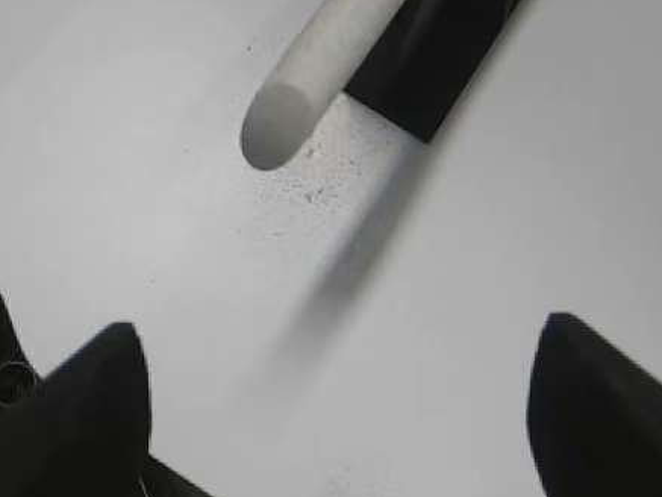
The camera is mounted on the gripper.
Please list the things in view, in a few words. Pale rod with slanted end, black flat-ended object, dark specks, white surface, dark gripper fingers
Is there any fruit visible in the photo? No, there is no fruit visible in the photo.
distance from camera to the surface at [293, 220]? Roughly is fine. Its depth is about 0.34 m.
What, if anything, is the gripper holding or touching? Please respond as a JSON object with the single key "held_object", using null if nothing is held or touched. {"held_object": null}
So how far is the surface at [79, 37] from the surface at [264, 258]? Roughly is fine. Straight line: 0.14 m.
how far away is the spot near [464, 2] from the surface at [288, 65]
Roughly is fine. Roughly 0.20 m in a straight line.
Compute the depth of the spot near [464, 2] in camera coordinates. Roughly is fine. The camera is 0.37 m from the spot near [464, 2].
